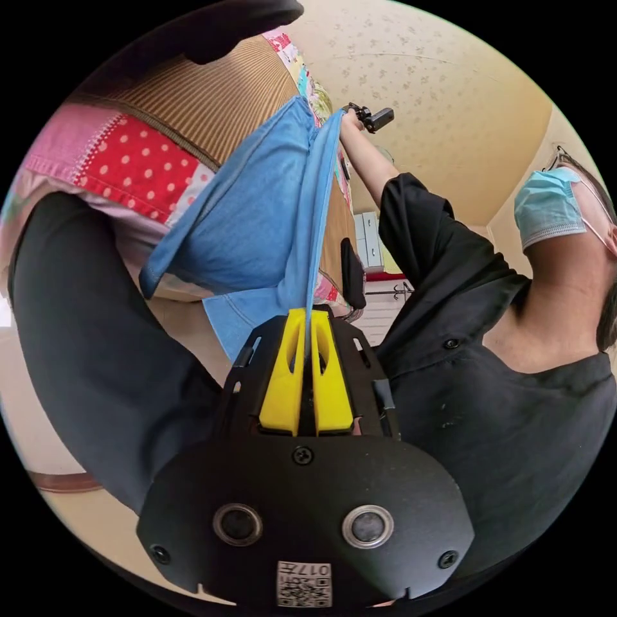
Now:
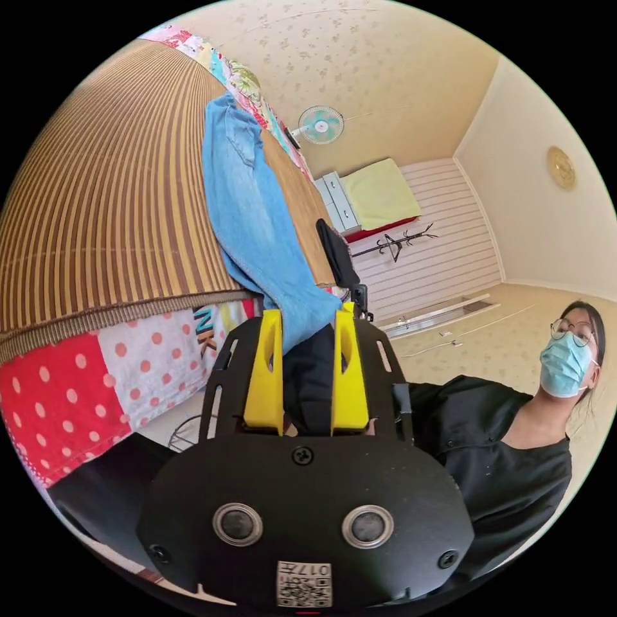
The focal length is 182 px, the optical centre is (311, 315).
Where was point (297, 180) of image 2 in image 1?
[337, 200]
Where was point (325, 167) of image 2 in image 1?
[367, 205]
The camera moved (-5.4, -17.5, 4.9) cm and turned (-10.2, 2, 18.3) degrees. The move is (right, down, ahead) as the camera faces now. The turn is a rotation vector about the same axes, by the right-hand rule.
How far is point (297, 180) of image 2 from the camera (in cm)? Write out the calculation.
Same point in image 1: (337, 200)
Lens distortion: too large to triangulate
Depth by eye ≈ 83.8 cm
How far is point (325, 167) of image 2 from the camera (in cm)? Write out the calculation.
Same point in image 1: (367, 205)
Lens distortion: too large to triangulate
Depth by eye ≈ 190.5 cm
